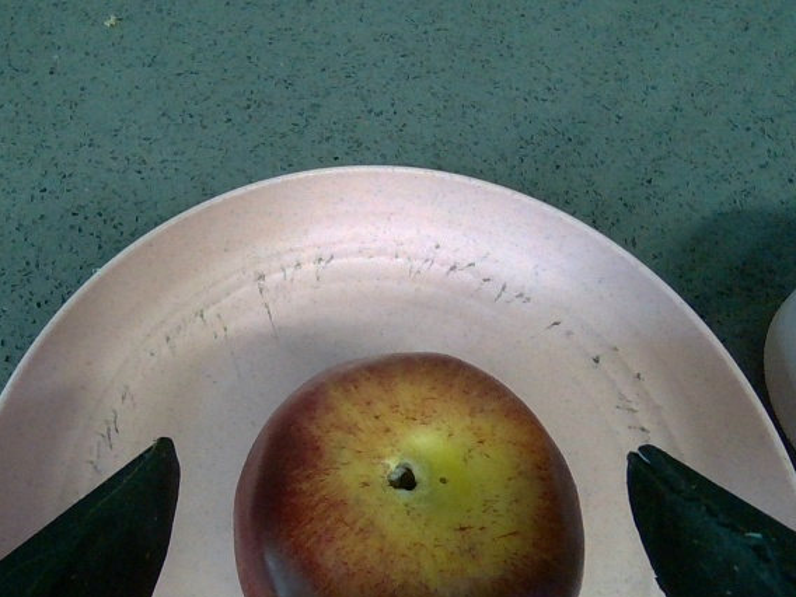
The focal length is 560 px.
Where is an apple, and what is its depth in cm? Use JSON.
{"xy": [411, 512], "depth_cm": 10.0}
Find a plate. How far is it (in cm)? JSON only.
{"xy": [320, 280], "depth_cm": 19.7}
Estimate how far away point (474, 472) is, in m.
0.105
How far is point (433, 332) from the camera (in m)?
0.192
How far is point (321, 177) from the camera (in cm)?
19.1
